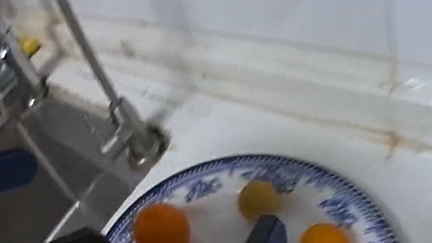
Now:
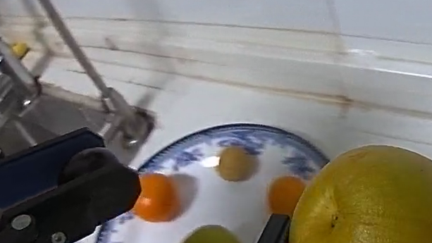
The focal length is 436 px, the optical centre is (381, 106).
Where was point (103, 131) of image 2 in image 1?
[107, 146]
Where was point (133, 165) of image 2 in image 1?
[139, 188]
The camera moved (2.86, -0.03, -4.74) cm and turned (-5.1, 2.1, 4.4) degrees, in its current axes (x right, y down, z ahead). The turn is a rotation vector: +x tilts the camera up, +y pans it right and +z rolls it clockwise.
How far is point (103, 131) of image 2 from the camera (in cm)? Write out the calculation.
Same point in image 1: (107, 146)
Lens distortion: too large to triangulate
Estimated depth ~ 35.8 cm
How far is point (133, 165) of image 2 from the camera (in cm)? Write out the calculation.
Same point in image 1: (139, 188)
Lens distortion: too large to triangulate
Estimated depth ~ 35.7 cm
